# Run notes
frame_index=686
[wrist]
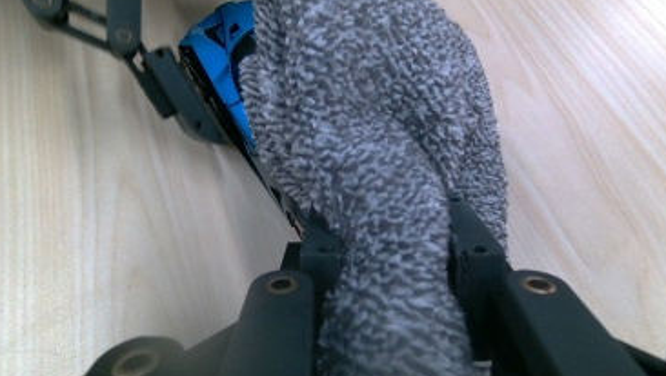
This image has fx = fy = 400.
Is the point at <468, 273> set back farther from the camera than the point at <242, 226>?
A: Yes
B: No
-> B
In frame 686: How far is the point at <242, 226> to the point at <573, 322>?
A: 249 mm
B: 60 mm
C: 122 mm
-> C
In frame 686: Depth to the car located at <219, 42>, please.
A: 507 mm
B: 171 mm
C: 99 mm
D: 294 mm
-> B
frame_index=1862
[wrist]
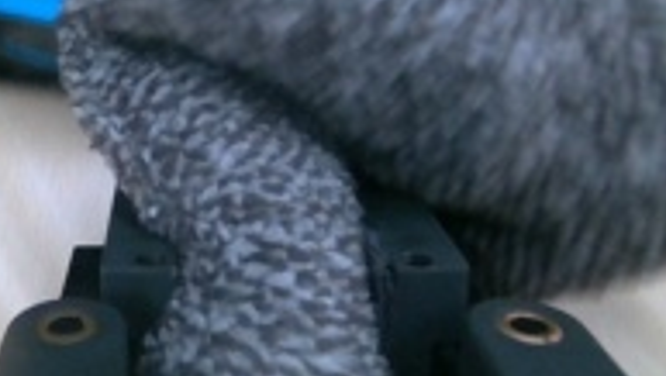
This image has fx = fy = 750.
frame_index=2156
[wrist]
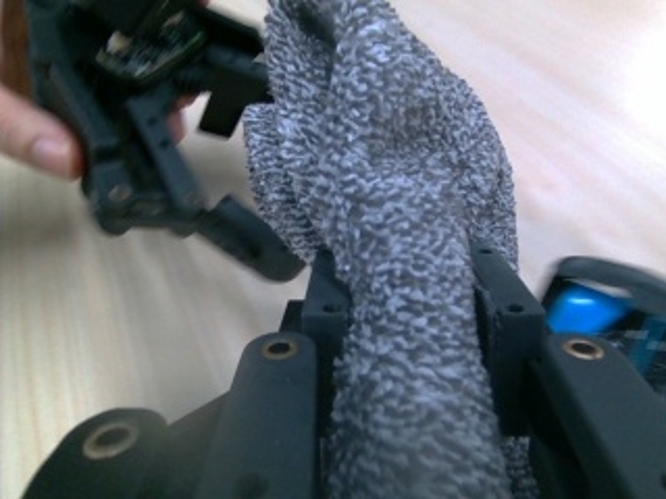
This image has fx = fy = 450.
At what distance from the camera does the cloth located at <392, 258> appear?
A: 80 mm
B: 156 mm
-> A
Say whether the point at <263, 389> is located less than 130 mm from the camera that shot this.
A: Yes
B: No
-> A
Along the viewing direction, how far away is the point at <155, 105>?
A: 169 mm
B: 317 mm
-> A
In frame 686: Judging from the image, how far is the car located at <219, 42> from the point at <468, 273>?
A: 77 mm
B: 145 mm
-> B
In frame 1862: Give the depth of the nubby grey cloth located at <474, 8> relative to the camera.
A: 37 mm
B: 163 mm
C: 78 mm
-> C
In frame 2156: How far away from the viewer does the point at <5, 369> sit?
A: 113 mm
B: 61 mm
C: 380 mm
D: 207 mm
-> D
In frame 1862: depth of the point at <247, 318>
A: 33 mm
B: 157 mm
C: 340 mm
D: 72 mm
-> D
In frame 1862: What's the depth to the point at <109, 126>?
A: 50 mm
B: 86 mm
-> B
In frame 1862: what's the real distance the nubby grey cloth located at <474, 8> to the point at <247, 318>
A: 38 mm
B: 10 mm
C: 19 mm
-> A
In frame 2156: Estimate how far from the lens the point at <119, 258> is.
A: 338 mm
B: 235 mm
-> B
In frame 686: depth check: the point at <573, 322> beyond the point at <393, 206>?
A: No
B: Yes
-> A
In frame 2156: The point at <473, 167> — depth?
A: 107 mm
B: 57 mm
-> A
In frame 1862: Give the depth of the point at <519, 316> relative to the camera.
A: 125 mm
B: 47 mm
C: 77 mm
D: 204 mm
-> C
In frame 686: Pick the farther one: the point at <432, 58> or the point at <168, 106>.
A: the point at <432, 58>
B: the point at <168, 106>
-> B
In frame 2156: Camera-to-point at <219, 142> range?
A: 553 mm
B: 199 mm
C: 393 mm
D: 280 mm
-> D
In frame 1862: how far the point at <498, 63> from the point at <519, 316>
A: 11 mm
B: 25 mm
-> B
